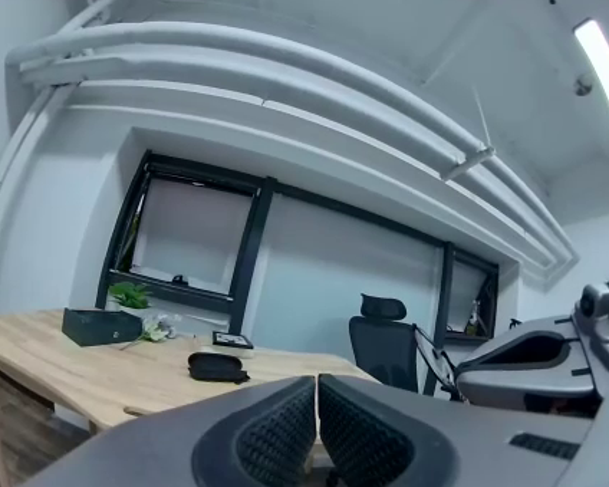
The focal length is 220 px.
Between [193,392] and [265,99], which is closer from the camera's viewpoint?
[193,392]

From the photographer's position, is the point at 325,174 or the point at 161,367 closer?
the point at 161,367

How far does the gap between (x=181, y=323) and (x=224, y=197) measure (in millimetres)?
920

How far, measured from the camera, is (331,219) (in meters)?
1.666

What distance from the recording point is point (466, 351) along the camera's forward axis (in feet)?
6.041

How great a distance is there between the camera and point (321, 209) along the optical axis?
1.661 m

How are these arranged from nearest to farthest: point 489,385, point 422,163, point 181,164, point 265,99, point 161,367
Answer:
1. point 489,385
2. point 161,367
3. point 265,99
4. point 422,163
5. point 181,164

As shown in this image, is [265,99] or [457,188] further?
[457,188]

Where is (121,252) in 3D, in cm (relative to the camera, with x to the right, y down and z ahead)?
(-122.7, 2.1, 122.7)

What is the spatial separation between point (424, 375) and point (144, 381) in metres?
2.091

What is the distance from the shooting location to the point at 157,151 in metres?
1.371

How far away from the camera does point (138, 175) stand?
1296mm

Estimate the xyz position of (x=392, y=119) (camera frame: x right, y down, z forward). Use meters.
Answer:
(0.487, -0.715, 1.115)

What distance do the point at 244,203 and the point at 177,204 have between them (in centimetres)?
49.4

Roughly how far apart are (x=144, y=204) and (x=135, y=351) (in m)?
1.225

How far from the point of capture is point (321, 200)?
5.347ft

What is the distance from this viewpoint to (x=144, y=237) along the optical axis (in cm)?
139.8

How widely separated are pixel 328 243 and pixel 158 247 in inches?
48.95

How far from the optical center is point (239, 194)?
1539mm

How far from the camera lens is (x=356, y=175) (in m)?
1.406

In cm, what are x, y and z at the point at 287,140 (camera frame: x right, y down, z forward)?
(-10.8, -66.4, 134.9)

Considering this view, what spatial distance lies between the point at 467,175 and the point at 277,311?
1628mm

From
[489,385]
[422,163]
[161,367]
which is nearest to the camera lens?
[489,385]
